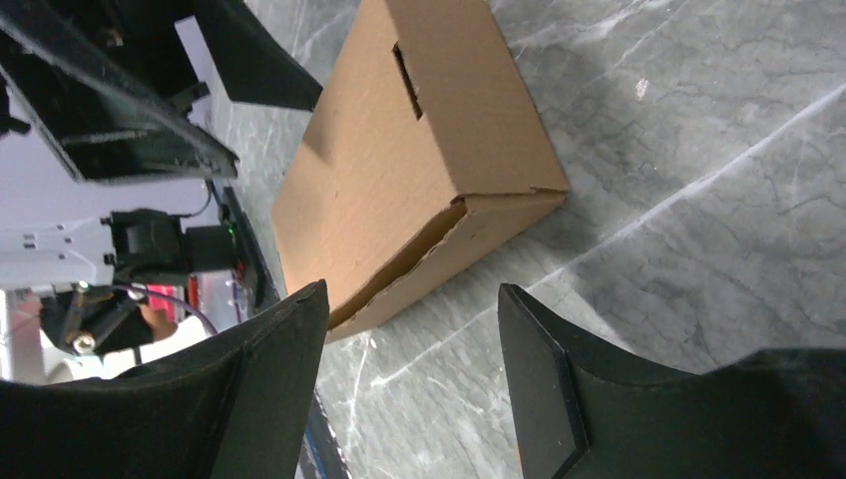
Quick sanity check: is the box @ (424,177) closer than 90 millimeters to the end effector tips? Return JSON. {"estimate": true}
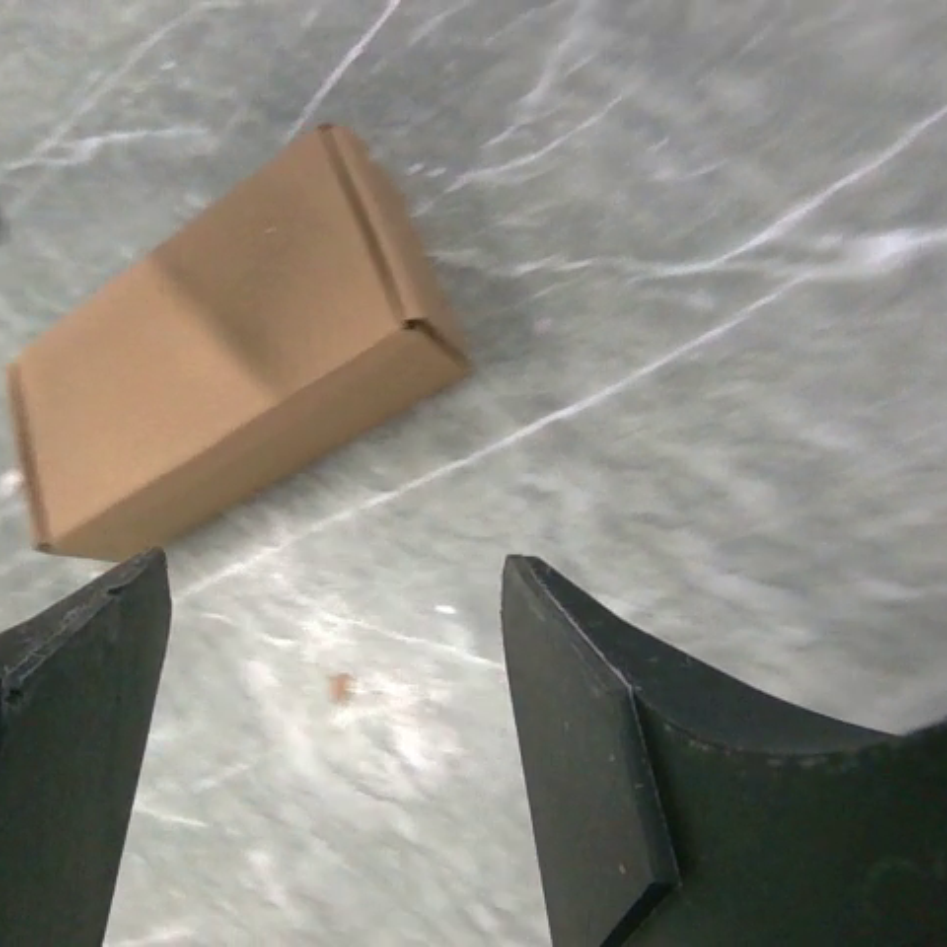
Quick sanity check: is the cardboard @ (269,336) closer than 410 millimeters to the end effector tips? Return JSON. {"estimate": true}
